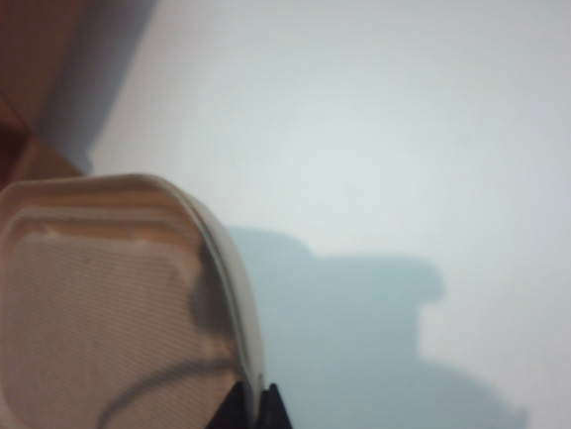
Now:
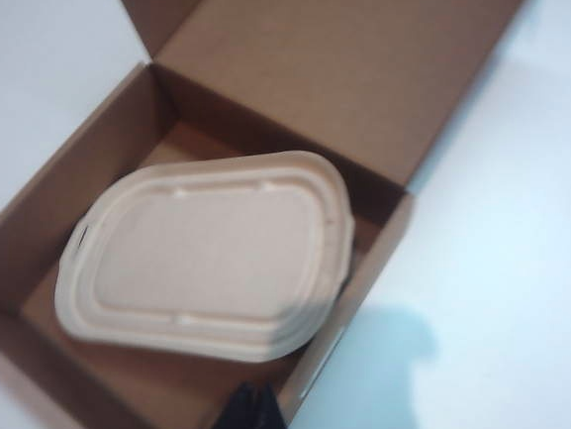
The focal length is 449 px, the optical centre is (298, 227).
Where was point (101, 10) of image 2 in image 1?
out of view
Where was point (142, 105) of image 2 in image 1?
out of view
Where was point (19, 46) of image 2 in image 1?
out of view
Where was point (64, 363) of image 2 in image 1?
out of view
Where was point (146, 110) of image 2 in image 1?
out of view
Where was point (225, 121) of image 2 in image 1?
out of view
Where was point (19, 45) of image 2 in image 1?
out of view
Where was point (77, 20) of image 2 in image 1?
out of view
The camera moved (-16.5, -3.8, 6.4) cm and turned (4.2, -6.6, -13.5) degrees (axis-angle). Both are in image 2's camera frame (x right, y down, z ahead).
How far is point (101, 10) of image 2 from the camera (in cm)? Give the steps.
In image 1: out of view, so can't triangulate
Depth ≈ 42.8 cm
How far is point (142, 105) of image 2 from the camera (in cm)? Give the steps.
In image 1: out of view, so can't triangulate
Depth ≈ 31.9 cm
